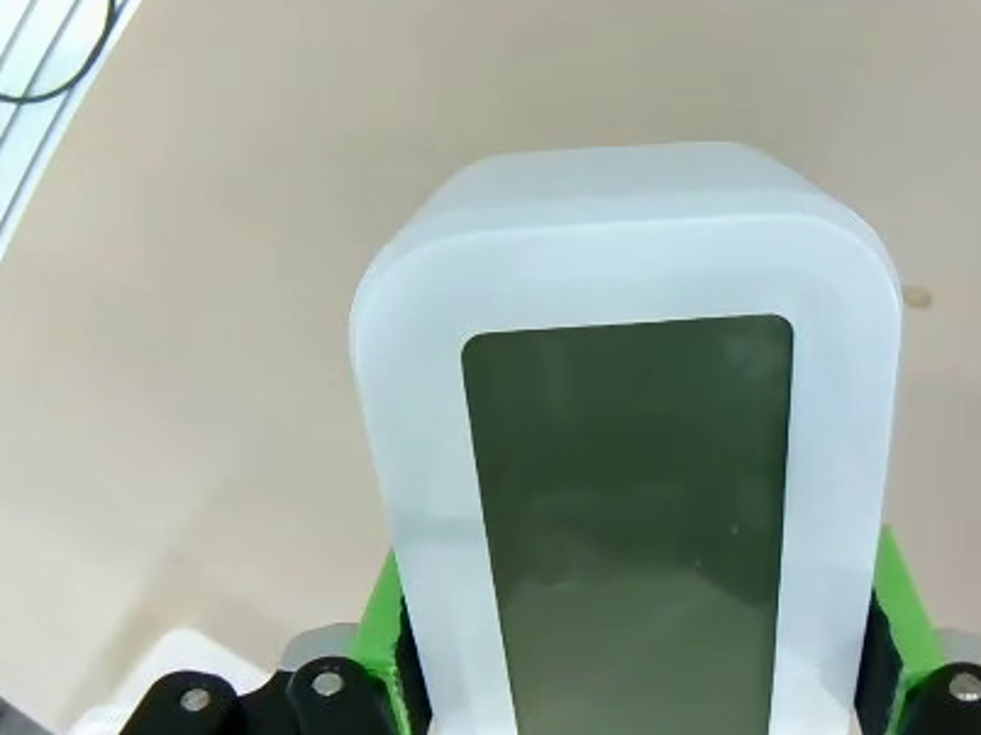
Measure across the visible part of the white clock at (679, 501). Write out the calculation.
Physical size ≈ 6.1 cm
Edge pixels: (384, 497), (879, 504)
Size in pixels = √((879 - 384)² + (504 - 497)²) = 495 px
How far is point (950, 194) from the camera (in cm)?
38.1
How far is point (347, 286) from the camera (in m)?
0.39
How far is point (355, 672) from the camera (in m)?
0.10
